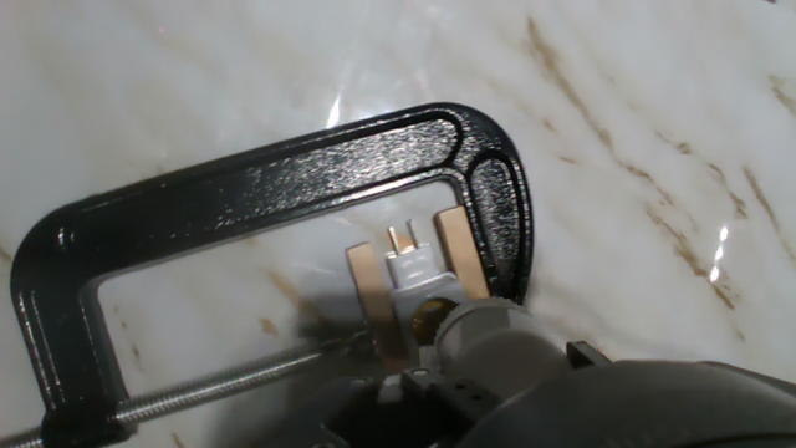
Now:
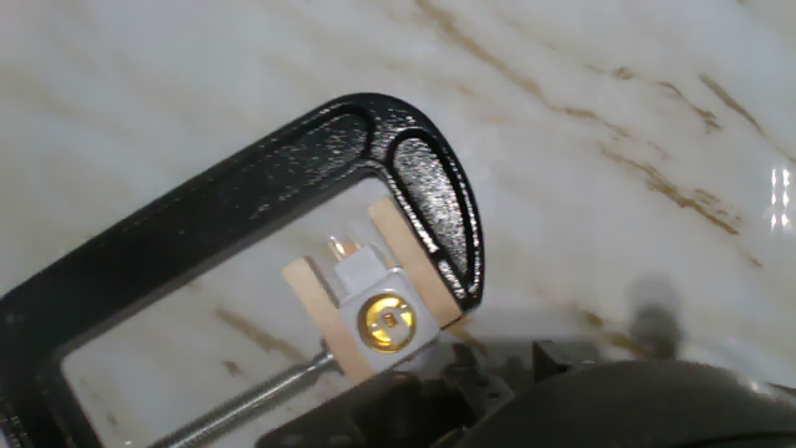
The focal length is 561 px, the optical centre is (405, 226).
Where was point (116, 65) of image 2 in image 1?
out of view
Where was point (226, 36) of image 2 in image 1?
out of view
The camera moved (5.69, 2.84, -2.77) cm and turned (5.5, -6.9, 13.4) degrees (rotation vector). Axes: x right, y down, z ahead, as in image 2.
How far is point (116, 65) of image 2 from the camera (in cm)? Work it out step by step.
Match in image 1: out of view, so can't triangulate
Estimated depth ≈ 38.1 cm
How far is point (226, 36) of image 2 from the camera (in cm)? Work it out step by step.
Match in image 1: out of view, so can't triangulate
Estimated depth ≈ 38.1 cm
